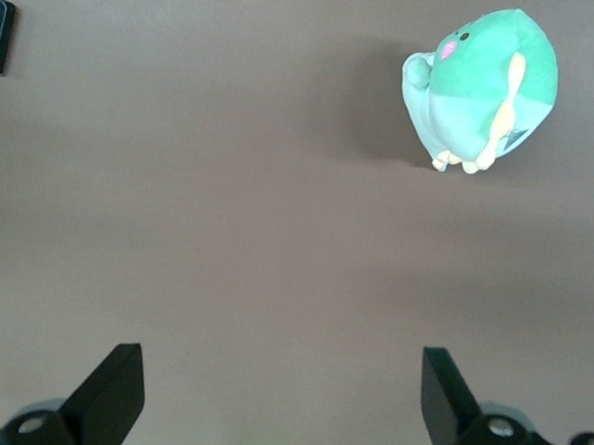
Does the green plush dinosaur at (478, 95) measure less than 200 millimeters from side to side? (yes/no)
Yes.
